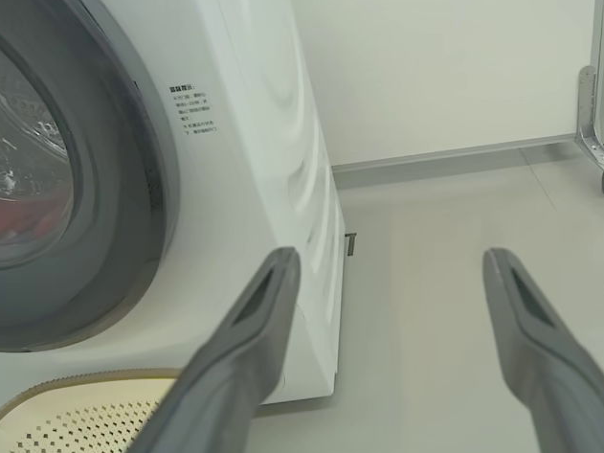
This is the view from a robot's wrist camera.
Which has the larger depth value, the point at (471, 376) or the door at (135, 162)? point at (471, 376)
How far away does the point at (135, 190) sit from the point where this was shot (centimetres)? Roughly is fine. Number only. 47
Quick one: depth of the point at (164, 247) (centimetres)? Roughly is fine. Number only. 49
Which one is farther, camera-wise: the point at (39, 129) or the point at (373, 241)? point at (373, 241)
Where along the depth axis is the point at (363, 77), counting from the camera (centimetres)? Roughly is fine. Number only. 105
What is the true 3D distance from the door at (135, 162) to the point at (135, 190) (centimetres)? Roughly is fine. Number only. 3
